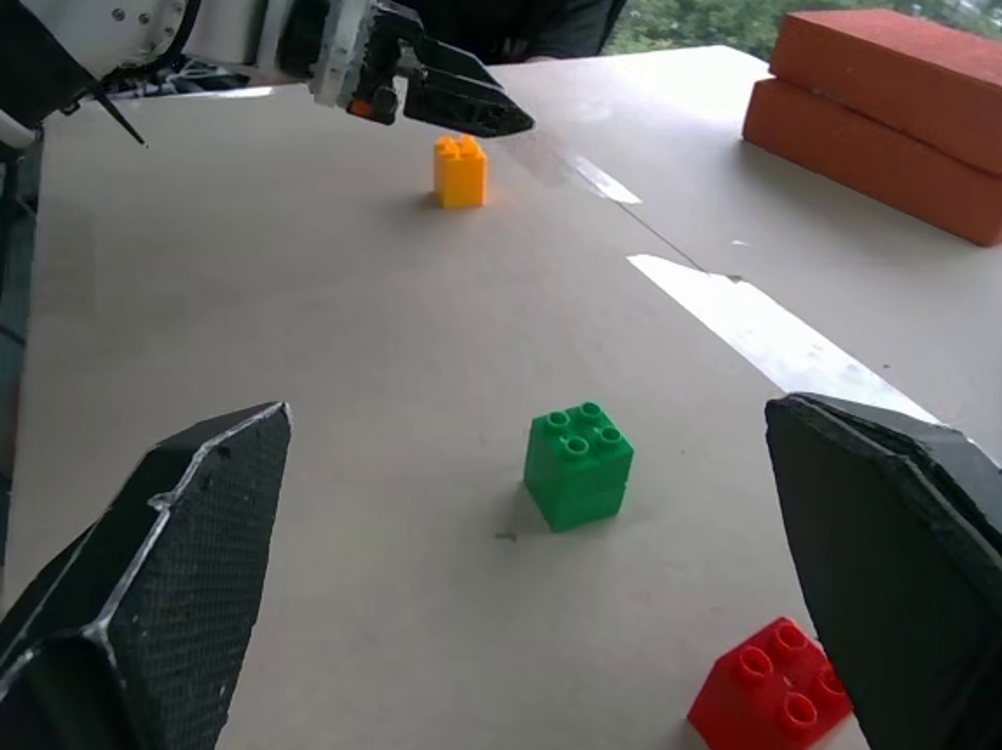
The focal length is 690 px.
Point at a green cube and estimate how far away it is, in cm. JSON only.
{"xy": [580, 457], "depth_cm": 25.5}
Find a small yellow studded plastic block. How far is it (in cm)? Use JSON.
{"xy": [459, 157], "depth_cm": 47.5}
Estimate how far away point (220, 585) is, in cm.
7.6
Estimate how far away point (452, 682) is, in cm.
22.1
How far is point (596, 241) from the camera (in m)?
0.458
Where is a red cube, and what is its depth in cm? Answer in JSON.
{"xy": [770, 698], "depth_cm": 18.5}
